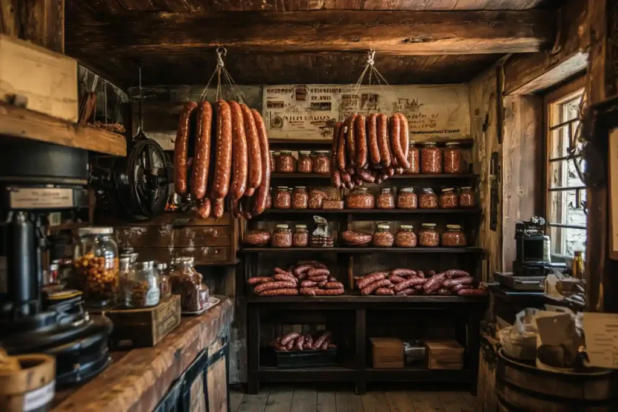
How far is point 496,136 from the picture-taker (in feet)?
11.5

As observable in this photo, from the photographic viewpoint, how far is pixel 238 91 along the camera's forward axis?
413 centimetres

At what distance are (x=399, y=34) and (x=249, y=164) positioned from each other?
130cm

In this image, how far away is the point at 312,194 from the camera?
392 centimetres

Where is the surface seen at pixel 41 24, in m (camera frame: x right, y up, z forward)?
(-1.19, 0.81, 1.93)

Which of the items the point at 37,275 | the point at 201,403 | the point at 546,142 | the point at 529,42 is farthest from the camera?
the point at 546,142

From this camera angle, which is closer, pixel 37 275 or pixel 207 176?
pixel 37 275

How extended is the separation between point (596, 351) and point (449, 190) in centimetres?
235

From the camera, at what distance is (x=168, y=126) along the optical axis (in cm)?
406

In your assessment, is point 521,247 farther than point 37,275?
Yes

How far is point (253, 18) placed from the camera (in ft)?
8.76

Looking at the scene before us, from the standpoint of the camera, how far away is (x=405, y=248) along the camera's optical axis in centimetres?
380

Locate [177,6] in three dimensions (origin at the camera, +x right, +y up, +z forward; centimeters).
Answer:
(-80, 120, 263)

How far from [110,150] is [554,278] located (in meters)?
2.54

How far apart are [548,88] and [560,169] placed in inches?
24.0

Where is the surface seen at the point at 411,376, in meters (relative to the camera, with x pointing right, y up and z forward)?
(0.86, -1.44, 3.67)

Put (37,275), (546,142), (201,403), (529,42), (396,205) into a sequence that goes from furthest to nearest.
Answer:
(396,205) → (546,142) → (529,42) → (201,403) → (37,275)

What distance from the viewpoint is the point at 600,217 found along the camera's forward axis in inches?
83.8

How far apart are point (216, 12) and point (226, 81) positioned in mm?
1434

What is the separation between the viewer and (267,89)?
4156mm

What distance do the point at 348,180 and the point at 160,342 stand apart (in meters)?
1.53

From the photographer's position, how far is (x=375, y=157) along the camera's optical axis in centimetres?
254

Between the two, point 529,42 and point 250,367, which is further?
point 250,367
